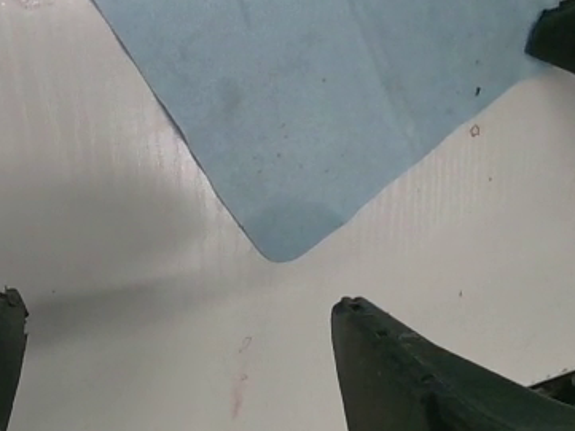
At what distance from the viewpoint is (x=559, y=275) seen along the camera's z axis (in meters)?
0.272

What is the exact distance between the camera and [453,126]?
0.219 metres

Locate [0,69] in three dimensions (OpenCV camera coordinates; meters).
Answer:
(-0.069, -0.035, 0.143)

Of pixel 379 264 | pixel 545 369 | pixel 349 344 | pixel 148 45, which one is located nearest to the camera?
pixel 349 344

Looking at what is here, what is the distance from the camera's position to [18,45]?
14.4cm

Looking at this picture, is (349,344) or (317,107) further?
(317,107)

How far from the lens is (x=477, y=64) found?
21.7 cm

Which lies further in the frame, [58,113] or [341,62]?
[341,62]

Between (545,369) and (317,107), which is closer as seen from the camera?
(317,107)

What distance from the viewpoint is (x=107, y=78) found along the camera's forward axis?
0.157 meters

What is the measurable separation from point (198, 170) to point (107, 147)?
27 mm

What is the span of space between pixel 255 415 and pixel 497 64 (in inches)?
5.71

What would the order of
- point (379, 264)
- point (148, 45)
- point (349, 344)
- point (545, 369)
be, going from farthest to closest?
point (545, 369) > point (379, 264) > point (148, 45) > point (349, 344)

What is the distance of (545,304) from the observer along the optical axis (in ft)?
0.893

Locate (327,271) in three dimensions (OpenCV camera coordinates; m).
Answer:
(0.013, 0.019, 0.210)

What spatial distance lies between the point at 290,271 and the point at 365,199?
3.4 centimetres

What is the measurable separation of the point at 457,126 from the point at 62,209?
13.4cm

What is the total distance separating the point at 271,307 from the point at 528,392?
0.380 feet

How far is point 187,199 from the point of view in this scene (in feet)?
0.581

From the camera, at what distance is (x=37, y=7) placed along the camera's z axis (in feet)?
0.472

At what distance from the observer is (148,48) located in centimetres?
16.0

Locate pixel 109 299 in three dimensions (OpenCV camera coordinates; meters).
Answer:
(-0.051, 0.024, 0.173)

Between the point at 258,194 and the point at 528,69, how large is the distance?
0.361 ft
